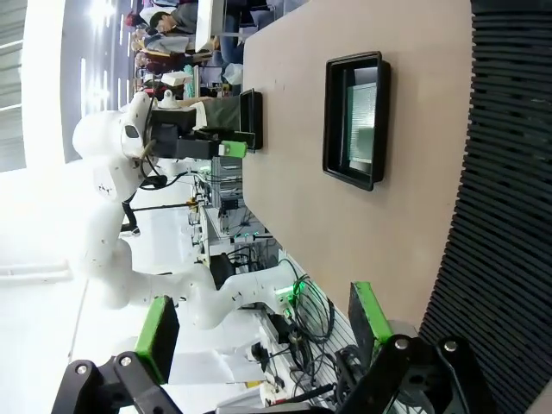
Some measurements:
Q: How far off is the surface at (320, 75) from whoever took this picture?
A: 54.7 centimeters
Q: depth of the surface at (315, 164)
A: 61.1 centimeters
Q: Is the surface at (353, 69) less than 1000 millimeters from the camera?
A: Yes
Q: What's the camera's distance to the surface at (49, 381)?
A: 226.2 centimeters
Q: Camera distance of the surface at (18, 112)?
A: 277.6 centimeters
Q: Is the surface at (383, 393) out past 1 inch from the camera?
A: Yes
